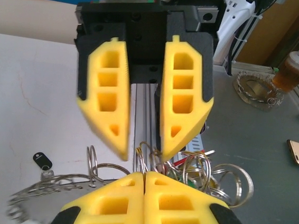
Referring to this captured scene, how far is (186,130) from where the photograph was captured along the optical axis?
0.345ft

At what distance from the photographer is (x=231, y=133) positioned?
0.576m

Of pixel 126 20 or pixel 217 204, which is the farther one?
pixel 126 20

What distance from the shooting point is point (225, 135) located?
0.571m

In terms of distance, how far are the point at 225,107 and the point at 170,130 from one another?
582mm

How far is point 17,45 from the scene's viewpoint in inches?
25.20

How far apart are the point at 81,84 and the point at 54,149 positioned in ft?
1.267

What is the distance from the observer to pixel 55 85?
1.842ft

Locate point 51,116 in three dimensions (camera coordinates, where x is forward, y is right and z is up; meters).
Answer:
(0.496, -0.239, -0.011)

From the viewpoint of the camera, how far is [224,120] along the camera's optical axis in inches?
23.80

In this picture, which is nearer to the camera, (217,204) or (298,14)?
(217,204)

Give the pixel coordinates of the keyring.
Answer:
(52, 184)

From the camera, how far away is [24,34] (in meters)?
0.699

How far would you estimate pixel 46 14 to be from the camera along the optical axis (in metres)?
0.651

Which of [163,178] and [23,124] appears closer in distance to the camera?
[163,178]

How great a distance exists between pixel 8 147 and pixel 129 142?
260mm

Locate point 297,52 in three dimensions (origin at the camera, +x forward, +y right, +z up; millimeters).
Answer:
(694, 489, 197)

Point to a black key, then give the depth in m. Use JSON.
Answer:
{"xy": [42, 160], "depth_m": 0.419}

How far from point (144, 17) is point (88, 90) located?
5.7 cm
